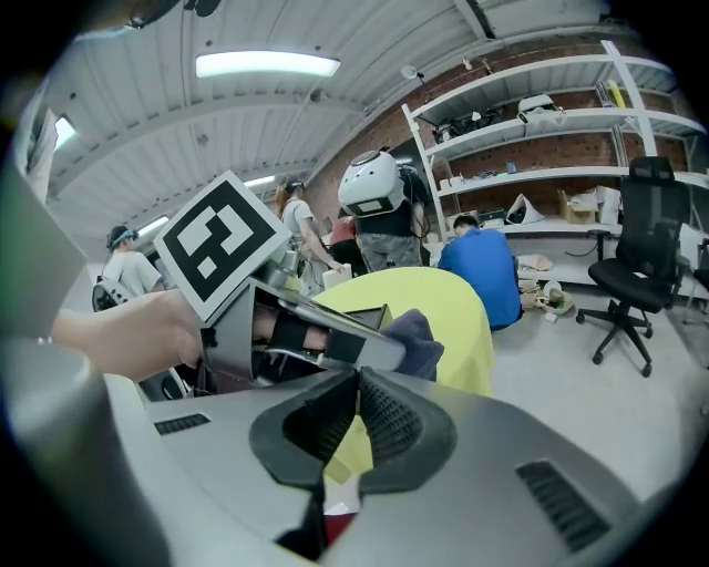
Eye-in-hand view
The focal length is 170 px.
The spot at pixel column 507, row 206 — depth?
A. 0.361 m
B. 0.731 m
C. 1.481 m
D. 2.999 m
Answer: C
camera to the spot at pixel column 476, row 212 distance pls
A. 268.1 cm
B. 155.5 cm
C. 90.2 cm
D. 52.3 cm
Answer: B
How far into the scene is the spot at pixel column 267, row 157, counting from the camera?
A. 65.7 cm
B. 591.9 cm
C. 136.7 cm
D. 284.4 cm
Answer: D
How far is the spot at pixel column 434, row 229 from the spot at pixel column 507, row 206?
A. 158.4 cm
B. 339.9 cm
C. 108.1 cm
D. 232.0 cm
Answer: C
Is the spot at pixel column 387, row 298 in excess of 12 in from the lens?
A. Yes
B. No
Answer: A
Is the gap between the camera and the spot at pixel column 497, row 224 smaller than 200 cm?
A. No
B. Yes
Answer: B
